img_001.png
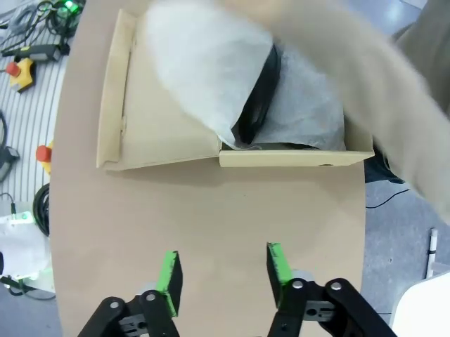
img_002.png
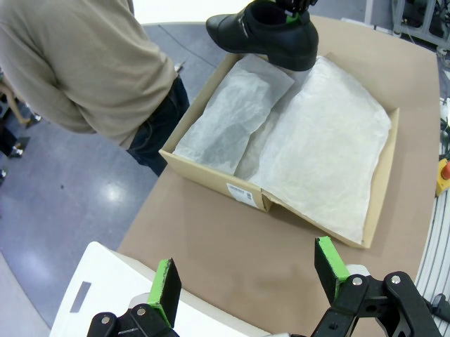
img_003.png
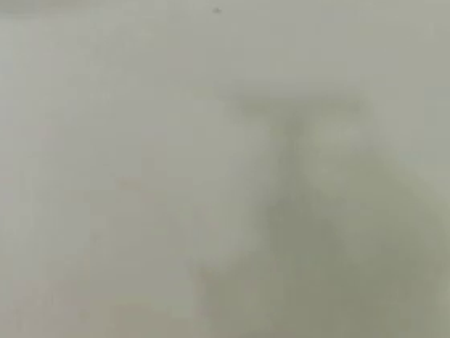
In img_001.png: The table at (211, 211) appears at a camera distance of 16.4 in.
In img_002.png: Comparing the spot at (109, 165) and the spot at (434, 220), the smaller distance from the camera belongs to the spot at (434, 220).
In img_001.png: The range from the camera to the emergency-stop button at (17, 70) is 20.8 in.
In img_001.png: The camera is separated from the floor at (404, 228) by 51.5 in.
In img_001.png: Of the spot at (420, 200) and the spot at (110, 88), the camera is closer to the spot at (110, 88).
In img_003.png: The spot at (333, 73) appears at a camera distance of 14.5 in.
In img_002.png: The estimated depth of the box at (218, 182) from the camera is 17.8 in.
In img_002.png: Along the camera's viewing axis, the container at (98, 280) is 16.5 in out.
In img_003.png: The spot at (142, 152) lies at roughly 15.4 in from the camera.
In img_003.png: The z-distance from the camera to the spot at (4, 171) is 16.1 in.
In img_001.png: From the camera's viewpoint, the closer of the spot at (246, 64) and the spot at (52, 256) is the spot at (246, 64).
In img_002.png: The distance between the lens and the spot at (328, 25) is 27.5 in.
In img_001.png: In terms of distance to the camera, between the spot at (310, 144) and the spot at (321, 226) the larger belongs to the spot at (321, 226).
